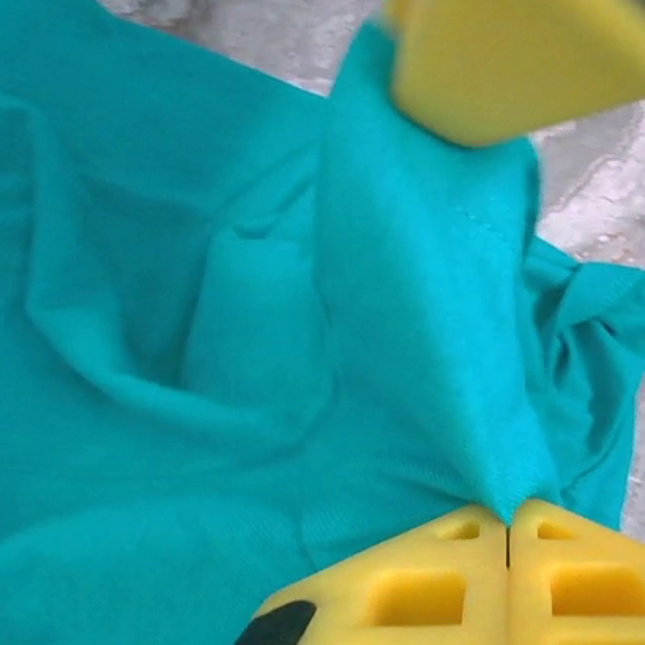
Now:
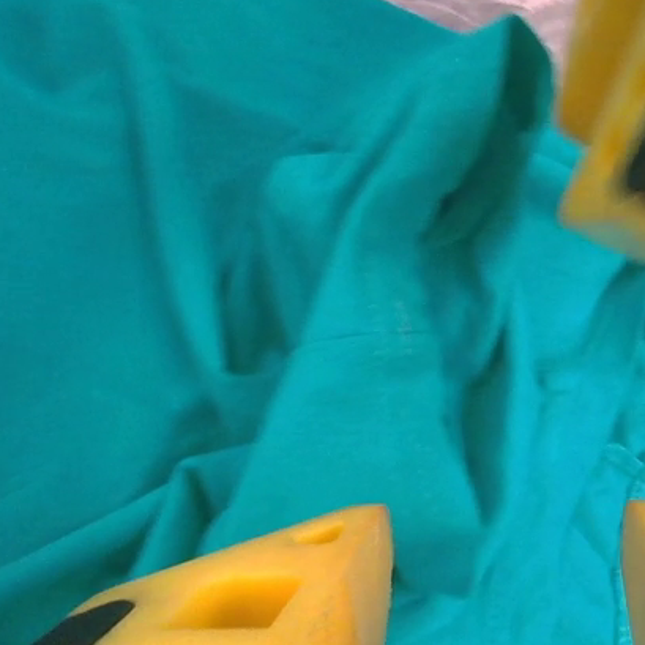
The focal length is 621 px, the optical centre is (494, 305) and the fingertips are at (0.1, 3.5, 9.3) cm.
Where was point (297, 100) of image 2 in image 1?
[209, 186]
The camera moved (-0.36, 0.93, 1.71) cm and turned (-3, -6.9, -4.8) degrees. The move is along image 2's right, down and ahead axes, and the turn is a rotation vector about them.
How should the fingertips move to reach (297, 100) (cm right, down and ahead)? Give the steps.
In image 1: (209, 186)
Lens distortion: small
With the camera's turn undone = (209, 186) rotated by (3, 6.9, 4.8) degrees = (304, 138)
Shift in y = 138 − 100 = 38 px
Pixels from centre = 138 − 305 = -167 px
Depth = (focal length × move down − pixels from centre × move ahead) ÷ shift = (621 × 0.93 − (-167) × 1.71) ÷ 38 = (577.53 − (-285.57)) ÷ 38 = 863.1 ÷ 38 = 22.7 cm
Right of the camera = (x − centre x) × depth ÷ focal length = (297 − 494) × 22.7 ÷ 621 = -7.2 cm
Down from the camera = (y − centre y) × depth ÷ focal length = (100 − 305) × 22.7 ÷ 621 = -7.5 cm
Offset = (right, down, depth) − fingertips = (-7.2, -7.5, 22.7) − (0.1, 3.5, 9.3) = (-7.3, -11.0, 13.4) cm
Between the fingers? no
